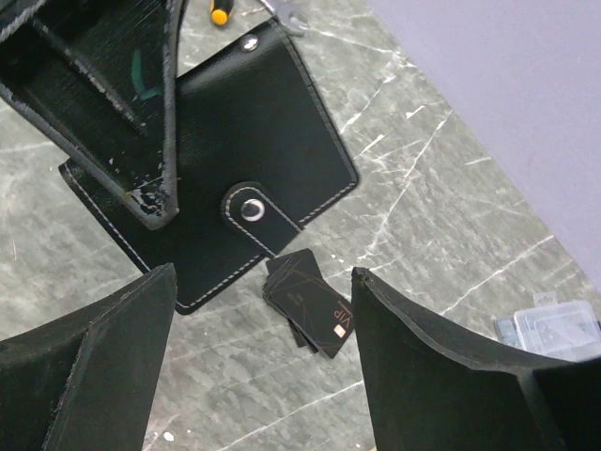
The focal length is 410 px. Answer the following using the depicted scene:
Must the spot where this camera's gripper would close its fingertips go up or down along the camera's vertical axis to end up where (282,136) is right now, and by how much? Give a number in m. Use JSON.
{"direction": "up", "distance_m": 0.055}

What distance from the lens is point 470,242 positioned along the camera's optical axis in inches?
21.34

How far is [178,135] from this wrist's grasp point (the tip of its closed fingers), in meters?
0.06

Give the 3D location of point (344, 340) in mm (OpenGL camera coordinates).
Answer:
(42, -111, -396)

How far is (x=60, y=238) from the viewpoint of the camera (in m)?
0.32

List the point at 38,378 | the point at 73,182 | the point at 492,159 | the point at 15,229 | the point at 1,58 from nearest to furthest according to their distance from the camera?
the point at 38,378 → the point at 1,58 → the point at 73,182 → the point at 15,229 → the point at 492,159

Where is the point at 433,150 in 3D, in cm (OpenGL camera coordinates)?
(18.3, 10.3, -57.3)

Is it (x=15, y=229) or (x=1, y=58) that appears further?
(x=15, y=229)

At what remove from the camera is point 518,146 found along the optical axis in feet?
1.97

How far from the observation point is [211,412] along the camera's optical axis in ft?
1.07

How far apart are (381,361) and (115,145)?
4.55 inches

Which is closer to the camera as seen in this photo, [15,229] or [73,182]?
[73,182]

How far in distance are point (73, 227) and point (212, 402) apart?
184mm

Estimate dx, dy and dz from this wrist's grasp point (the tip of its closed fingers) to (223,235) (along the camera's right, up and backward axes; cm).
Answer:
(-1.9, 1.4, -2.7)

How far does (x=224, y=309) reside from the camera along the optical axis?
0.36 meters

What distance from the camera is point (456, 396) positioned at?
6.3 centimetres

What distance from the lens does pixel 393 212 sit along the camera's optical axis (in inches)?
19.61

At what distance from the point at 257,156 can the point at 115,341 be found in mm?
99

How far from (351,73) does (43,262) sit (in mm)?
433

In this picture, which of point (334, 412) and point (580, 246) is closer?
point (334, 412)

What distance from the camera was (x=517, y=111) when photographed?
1.895 feet

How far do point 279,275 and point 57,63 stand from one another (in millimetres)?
287

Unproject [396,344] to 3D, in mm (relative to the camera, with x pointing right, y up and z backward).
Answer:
(22, -27, -94)

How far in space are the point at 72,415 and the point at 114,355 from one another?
19 millimetres

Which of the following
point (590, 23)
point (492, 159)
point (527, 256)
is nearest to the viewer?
point (590, 23)

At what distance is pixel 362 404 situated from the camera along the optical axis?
0.39 meters

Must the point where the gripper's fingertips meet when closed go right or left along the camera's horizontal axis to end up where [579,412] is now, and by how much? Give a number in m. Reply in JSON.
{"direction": "right", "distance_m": 0.043}
